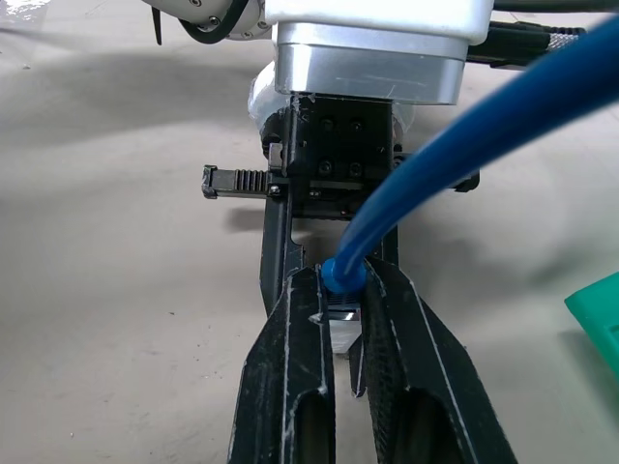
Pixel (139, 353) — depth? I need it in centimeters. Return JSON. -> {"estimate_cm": 12.9}
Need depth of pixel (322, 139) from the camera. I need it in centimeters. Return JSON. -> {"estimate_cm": 11.3}
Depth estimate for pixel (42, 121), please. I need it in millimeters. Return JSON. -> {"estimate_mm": 194}
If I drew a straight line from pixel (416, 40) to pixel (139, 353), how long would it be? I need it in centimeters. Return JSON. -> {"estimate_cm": 12.4}
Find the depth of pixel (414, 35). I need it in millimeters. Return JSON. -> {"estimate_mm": 74}
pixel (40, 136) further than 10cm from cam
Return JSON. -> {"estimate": true}
